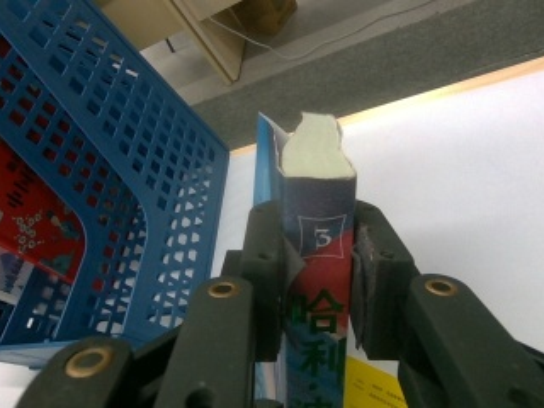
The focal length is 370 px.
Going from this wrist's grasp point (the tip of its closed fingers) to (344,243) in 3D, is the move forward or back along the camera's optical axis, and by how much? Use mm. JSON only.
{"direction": "back", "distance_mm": 25}

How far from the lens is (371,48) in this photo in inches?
57.12

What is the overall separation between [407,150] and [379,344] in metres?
0.293

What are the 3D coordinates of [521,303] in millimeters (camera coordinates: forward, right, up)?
(240, 165, -66)

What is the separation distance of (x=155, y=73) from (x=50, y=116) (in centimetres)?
10.7

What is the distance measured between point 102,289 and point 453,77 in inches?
48.64

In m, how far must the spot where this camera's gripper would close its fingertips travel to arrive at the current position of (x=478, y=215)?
0.226

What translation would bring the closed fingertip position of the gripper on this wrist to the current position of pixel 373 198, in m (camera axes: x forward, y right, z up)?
(0.222, 0.081, 0.012)

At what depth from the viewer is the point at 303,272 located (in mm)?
88

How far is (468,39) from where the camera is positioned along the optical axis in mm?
1244

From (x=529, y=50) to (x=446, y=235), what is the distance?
1.170 metres

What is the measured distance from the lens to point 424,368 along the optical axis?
69 mm

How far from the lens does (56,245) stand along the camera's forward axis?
1.223ft

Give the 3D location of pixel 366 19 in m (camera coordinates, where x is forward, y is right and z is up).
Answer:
(1.562, 0.403, 0.787)

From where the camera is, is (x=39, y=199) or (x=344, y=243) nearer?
(x=344, y=243)

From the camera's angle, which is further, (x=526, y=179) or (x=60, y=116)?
(x=60, y=116)

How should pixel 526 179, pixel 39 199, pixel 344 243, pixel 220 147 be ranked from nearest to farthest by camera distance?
pixel 344 243 → pixel 526 179 → pixel 39 199 → pixel 220 147

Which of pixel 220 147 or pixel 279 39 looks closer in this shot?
pixel 220 147

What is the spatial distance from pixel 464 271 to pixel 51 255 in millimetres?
372

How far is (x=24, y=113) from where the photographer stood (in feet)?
1.092

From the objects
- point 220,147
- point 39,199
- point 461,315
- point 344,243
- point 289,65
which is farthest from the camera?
point 289,65

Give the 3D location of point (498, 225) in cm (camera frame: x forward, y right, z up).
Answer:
(27.1, 16.9, -1.6)

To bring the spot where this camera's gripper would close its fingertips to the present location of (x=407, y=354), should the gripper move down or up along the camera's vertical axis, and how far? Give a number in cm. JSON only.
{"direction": "down", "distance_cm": 2.4}

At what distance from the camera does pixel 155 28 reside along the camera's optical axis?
5.356 ft

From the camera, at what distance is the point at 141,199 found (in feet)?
1.065

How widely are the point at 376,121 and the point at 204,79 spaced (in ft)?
5.686

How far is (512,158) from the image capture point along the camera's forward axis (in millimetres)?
291
